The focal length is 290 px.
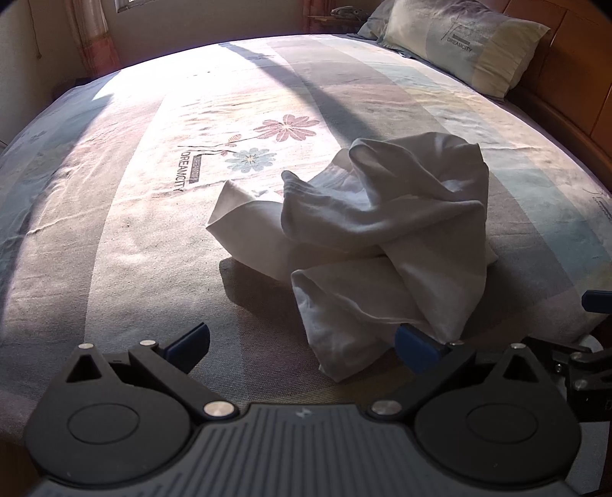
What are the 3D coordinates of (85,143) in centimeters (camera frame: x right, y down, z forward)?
(-48.7, -25.4, 45.9)

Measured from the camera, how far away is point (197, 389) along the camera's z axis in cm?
6.8

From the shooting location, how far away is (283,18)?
1.694 m

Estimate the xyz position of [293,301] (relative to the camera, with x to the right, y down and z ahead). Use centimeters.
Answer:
(-0.9, 3.8, 24.7)

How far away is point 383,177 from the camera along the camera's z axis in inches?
8.06

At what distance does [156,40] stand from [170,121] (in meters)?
2.048

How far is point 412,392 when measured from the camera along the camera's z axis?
6.5 centimetres

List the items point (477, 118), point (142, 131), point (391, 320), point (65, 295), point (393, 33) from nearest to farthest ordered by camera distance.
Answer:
point (391, 320), point (65, 295), point (142, 131), point (477, 118), point (393, 33)

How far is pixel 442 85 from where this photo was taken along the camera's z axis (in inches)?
25.23

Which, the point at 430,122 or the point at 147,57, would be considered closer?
the point at 430,122

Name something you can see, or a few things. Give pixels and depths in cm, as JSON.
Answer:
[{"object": "bed", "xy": [152, 213], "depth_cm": 31.4}, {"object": "pillow", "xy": [466, 41], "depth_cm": 58.1}, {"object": "crumpled white garment", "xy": [367, 226], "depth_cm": 19.7}]

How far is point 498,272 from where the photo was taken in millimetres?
265

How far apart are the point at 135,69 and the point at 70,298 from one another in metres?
1.274

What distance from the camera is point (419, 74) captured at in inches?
26.95

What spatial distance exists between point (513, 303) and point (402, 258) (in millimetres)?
169

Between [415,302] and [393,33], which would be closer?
[415,302]

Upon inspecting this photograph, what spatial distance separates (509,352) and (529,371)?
0.45 inches

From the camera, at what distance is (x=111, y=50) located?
141.3 centimetres
